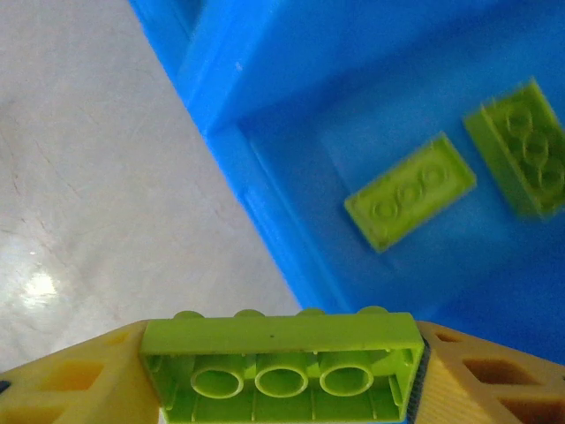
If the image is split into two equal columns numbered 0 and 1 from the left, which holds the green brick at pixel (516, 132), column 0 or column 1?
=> column 1
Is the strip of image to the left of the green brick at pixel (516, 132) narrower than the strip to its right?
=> no
